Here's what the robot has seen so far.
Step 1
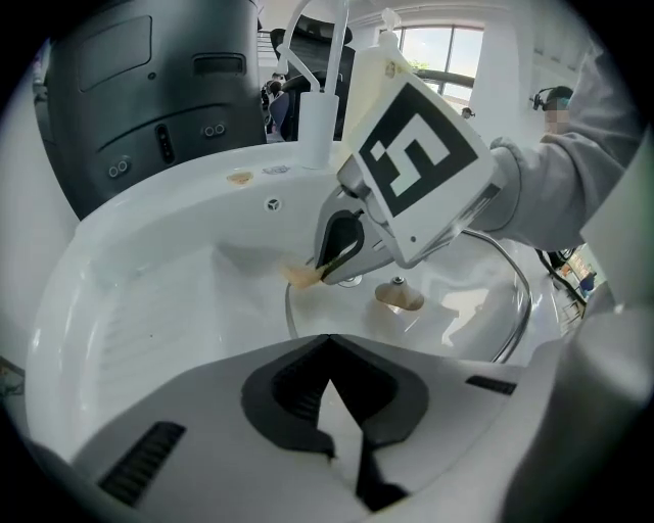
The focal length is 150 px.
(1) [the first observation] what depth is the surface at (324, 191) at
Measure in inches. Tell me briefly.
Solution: Approximately 9.6 inches.
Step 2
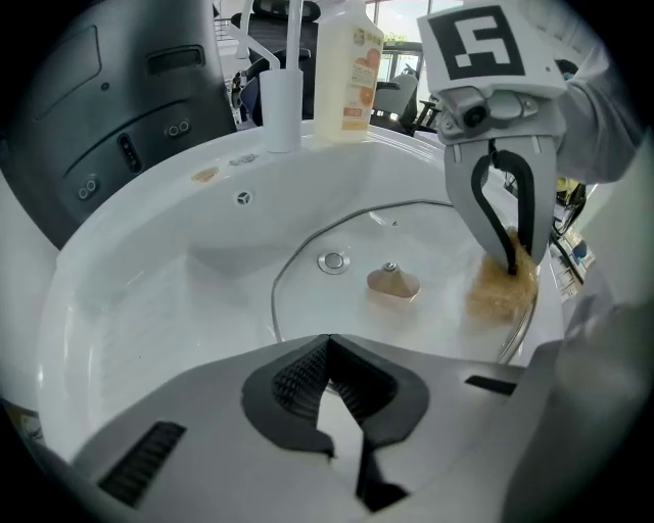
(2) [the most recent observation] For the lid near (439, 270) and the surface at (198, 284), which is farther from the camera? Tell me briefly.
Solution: The farther one is the lid near (439, 270).
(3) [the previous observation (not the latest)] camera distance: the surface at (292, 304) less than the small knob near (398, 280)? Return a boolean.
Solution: False
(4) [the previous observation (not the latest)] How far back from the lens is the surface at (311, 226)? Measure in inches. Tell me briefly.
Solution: The depth is 10.5 inches.
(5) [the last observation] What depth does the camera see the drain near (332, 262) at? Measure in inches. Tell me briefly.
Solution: It's roughly 11.1 inches from the lens.
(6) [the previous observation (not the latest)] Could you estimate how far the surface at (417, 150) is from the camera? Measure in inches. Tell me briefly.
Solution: Roughly 2.2 inches from the viewpoint.
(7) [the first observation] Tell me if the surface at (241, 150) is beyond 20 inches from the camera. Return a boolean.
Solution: False
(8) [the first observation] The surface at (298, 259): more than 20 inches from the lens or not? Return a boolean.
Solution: False
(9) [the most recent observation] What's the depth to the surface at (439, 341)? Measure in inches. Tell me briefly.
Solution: The surface at (439, 341) sits about 7.2 inches away.
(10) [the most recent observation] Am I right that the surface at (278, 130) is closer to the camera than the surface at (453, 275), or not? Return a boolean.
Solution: True
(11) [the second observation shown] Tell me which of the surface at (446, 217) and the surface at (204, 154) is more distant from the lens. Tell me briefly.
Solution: The surface at (446, 217) is further away.
